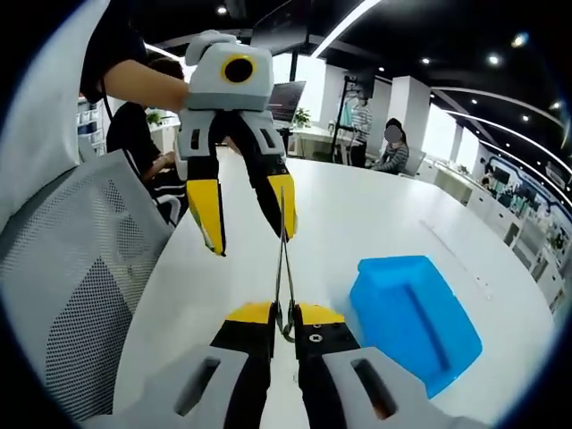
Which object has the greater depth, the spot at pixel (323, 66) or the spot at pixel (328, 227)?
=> the spot at pixel (323, 66)
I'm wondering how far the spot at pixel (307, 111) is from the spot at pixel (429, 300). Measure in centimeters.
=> 349.4 centimetres
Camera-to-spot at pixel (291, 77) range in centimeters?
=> 79.4 centimetres
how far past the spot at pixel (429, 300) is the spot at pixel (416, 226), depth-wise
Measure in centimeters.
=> 21.1 centimetres
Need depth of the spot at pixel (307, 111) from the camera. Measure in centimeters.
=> 300.7 centimetres
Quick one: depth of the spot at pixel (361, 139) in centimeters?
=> 221.0 centimetres
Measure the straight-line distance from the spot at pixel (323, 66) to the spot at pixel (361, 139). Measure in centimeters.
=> 275.7 centimetres
